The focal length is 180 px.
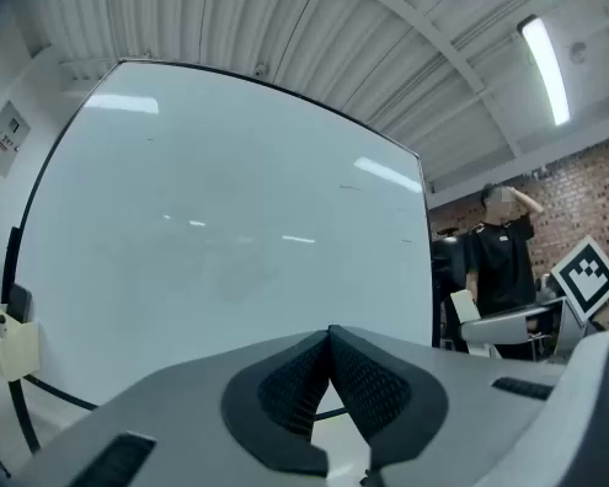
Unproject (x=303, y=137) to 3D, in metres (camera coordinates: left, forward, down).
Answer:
(0.008, 0.445, -0.277)

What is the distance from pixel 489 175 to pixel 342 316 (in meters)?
2.73

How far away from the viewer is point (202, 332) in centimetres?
28.0

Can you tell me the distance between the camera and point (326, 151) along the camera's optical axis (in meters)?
0.46

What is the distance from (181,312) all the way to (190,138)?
33.8cm

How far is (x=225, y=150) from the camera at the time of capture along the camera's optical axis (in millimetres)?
357

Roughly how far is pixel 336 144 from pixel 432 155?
2.18 m

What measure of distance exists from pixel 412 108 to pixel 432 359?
2.08 m

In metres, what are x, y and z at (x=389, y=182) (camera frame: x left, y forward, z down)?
(-0.266, 0.532, -0.194)

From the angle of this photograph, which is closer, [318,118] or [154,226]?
[154,226]

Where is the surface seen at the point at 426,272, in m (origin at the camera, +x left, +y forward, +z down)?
(-0.382, 0.509, 0.093)

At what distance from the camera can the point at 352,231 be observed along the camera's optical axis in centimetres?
43.6

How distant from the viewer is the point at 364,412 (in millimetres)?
68

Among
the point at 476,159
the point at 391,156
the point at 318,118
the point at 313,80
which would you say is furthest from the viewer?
the point at 476,159

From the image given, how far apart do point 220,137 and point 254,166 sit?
10.2cm

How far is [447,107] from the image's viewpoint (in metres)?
1.21

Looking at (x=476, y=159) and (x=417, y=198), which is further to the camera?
(x=476, y=159)

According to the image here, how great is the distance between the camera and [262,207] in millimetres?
366

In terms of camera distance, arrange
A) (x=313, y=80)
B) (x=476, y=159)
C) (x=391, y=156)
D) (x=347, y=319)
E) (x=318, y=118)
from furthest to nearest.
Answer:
(x=476, y=159)
(x=313, y=80)
(x=391, y=156)
(x=318, y=118)
(x=347, y=319)

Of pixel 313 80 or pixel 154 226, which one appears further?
pixel 313 80

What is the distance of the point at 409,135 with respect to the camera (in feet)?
5.48

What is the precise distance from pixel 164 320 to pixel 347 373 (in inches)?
12.40

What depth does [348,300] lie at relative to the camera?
0.39 meters
